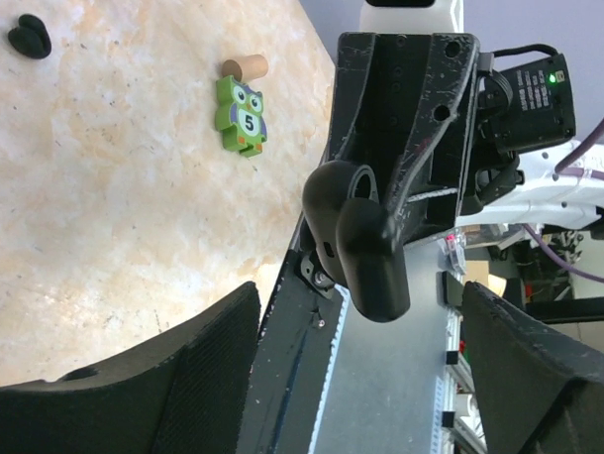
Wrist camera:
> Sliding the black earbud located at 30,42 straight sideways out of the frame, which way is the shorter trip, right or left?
left
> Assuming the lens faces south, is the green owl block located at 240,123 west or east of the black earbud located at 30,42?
west
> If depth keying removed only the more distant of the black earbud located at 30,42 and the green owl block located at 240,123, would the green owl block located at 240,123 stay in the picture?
no
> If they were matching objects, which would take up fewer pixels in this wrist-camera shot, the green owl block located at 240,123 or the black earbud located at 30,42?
the green owl block
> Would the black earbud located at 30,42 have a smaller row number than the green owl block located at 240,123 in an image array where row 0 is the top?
yes
